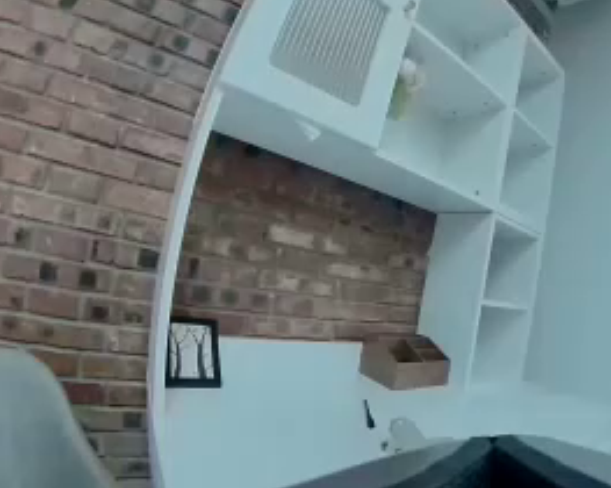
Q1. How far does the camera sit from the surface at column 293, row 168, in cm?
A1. 96.4

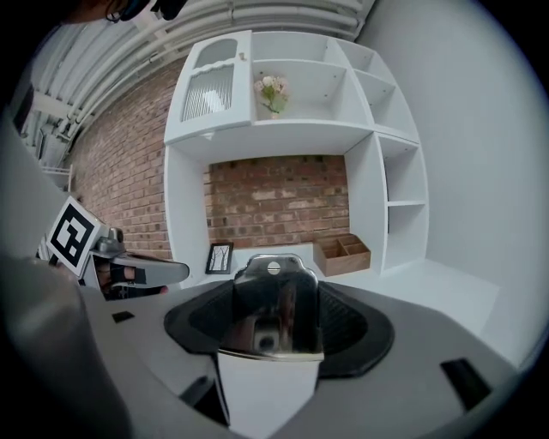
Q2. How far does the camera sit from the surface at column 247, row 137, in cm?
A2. 38.9

